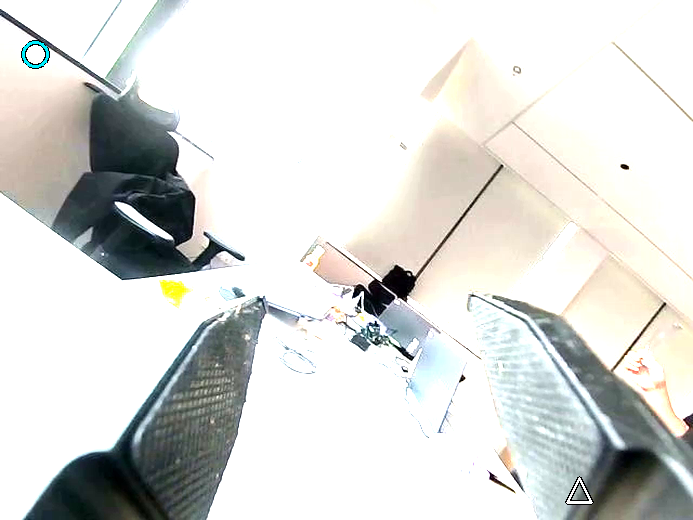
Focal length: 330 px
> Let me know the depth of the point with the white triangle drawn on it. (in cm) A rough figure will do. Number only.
5
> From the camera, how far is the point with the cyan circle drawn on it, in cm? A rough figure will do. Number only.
96
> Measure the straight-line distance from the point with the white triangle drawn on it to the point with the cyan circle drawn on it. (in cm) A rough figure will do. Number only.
154
